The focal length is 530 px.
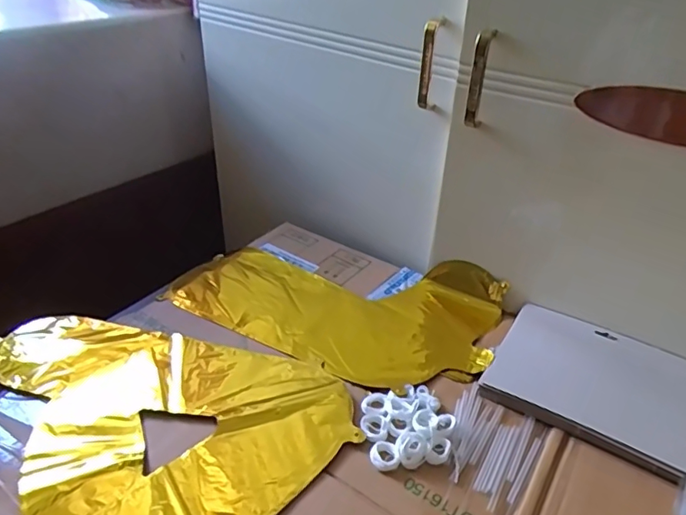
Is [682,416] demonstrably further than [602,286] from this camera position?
No

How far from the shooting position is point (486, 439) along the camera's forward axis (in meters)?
0.51

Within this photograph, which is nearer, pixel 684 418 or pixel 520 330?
pixel 684 418

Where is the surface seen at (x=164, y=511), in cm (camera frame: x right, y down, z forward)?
(-14.3, 20.5, 43.4)

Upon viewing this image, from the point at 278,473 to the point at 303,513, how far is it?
0.135 feet

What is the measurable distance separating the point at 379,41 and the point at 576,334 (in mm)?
959

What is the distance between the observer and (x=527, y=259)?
67.8cm

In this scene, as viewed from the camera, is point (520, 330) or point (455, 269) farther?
point (455, 269)

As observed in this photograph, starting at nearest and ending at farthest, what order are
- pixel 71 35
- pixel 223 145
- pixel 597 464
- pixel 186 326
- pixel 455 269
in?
pixel 597 464, pixel 186 326, pixel 455 269, pixel 71 35, pixel 223 145

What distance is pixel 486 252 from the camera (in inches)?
26.97

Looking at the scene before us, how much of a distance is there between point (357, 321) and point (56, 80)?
0.64 meters

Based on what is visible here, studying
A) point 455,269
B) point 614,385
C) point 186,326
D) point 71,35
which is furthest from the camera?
point 71,35

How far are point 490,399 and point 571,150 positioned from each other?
0.32m

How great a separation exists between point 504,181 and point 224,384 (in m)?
0.41

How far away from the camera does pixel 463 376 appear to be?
0.58 metres

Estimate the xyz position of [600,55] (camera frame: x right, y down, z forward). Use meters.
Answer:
(0.575, -0.452, 1.164)

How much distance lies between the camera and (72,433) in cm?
50.6

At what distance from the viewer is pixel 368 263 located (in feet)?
2.48

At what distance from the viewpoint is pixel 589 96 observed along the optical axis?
0.53 metres

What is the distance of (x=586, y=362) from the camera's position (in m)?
0.59

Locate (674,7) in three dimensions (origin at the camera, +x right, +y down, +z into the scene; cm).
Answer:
(66.3, -50.0, 103.8)

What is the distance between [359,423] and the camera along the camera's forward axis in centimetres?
51.1

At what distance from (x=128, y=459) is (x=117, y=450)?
0.02 meters
